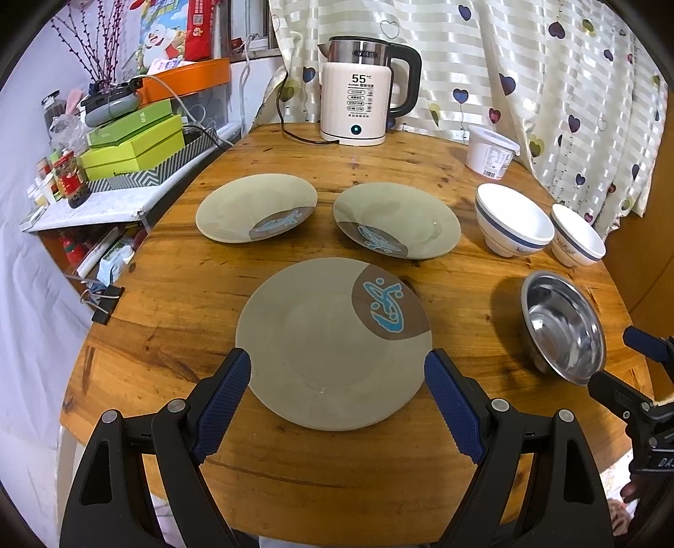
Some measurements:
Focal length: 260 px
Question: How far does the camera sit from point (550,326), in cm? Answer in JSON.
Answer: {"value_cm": 20.3}

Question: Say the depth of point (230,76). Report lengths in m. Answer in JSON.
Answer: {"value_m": 0.519}

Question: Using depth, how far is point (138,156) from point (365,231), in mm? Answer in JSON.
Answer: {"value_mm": 446}

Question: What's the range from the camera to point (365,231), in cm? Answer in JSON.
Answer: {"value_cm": 26.8}

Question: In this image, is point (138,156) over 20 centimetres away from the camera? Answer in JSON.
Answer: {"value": true}

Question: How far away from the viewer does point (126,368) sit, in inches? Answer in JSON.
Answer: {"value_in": 6.6}

